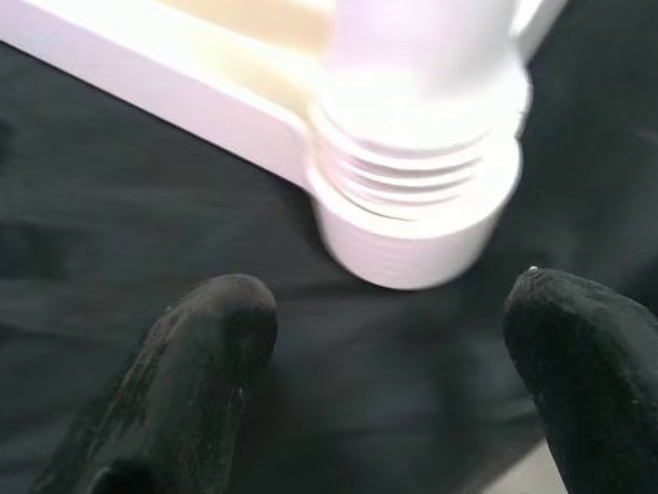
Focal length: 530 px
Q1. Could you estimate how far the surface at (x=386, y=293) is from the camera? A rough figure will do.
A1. 6 inches.

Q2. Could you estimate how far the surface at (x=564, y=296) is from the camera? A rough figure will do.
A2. 3 inches.

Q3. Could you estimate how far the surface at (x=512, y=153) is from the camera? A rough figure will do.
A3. 5 inches.

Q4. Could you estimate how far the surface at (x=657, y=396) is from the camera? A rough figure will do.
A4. 2 inches.

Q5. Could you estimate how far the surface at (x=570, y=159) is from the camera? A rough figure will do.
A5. 6 inches.

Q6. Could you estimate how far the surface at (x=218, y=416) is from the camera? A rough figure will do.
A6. 3 inches.

